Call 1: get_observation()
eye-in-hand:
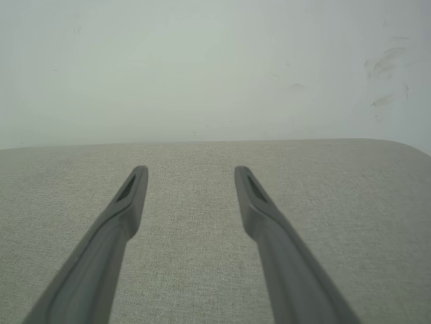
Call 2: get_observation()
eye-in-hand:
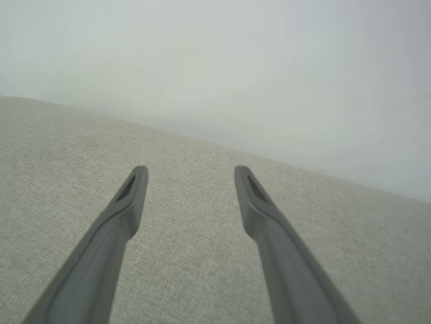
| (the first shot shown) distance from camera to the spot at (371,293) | 214mm. |
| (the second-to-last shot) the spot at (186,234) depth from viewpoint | 263mm. |
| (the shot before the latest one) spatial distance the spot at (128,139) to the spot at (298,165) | 510mm. |
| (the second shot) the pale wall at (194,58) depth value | 440mm. |
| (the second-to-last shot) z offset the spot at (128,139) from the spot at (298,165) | 289mm. |
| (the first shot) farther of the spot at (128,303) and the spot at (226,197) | The spot at (226,197). |
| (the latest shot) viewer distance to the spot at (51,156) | 259mm. |
